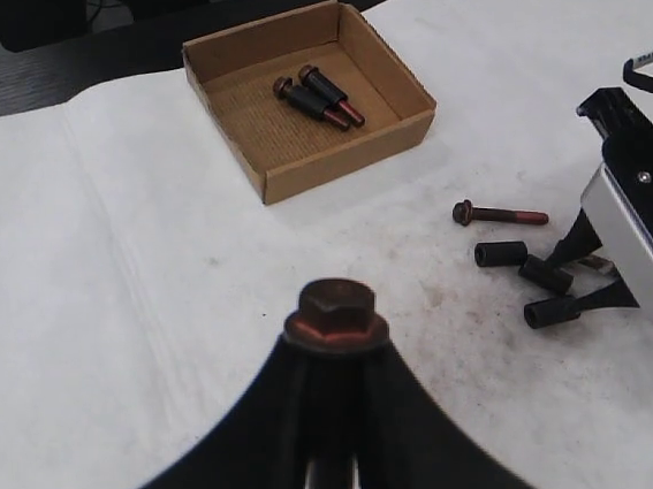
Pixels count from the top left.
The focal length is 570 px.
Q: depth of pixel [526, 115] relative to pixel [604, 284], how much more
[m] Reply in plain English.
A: It's 0.086 meters deeper.
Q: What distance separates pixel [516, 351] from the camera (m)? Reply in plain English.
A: The camera is 0.394 meters from pixel [516, 351].
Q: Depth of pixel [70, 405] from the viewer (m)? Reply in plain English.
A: The depth is 0.346 meters.
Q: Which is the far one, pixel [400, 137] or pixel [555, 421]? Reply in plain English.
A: That would be pixel [400, 137].
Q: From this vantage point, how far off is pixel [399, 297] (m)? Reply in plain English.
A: The depth is 0.406 meters.
